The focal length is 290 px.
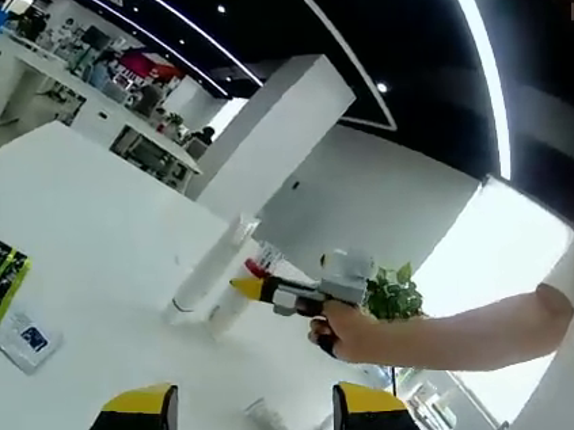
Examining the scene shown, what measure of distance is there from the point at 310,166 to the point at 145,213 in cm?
354.7

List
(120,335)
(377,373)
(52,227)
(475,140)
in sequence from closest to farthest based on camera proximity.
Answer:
(120,335), (52,227), (377,373), (475,140)

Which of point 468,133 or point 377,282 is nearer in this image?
point 377,282

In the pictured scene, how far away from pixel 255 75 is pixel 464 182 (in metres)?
3.86

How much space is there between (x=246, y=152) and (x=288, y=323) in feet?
7.61

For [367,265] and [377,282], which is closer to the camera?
[367,265]

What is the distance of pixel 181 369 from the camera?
0.939 ft

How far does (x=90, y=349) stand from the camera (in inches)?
8.22

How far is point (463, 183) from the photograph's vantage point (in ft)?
8.46

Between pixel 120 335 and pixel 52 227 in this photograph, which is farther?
pixel 52 227

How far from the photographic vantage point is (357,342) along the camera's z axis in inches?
13.63

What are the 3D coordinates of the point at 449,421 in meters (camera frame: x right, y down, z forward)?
(0.899, 1.002, 1.020)

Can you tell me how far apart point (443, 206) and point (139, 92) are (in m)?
4.35

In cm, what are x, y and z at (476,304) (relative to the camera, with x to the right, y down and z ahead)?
(166.1, 68.2, 198.2)

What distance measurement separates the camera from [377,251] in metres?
2.80

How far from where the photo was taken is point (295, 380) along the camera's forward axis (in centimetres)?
45.7

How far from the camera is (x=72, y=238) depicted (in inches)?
13.14

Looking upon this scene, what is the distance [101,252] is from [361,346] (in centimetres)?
40.0

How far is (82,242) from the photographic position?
344 millimetres

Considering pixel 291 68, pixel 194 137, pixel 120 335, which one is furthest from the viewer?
pixel 194 137

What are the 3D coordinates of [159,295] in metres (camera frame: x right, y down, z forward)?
(-0.193, 0.119, 0.393)

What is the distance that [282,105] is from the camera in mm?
2755

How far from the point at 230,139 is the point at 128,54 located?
9.254 ft
